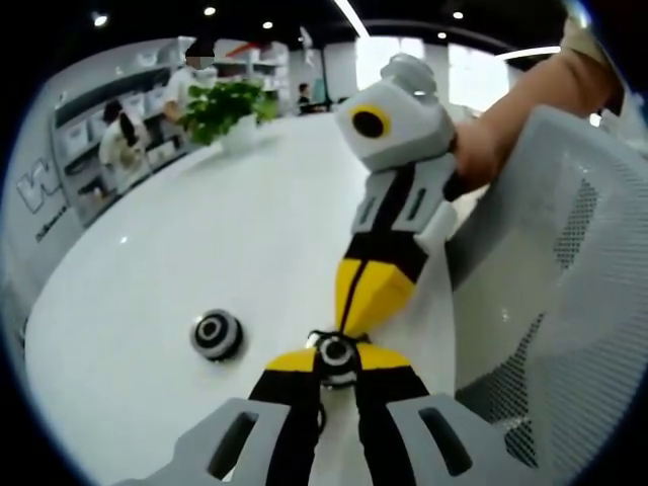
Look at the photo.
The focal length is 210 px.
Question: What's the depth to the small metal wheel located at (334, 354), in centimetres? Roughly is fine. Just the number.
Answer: 12

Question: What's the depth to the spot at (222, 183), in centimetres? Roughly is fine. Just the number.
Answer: 43

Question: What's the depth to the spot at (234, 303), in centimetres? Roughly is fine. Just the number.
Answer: 18

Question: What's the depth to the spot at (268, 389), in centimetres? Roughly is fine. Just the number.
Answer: 7

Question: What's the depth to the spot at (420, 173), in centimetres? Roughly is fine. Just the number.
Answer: 13

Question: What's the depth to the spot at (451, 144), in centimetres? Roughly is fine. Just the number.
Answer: 13

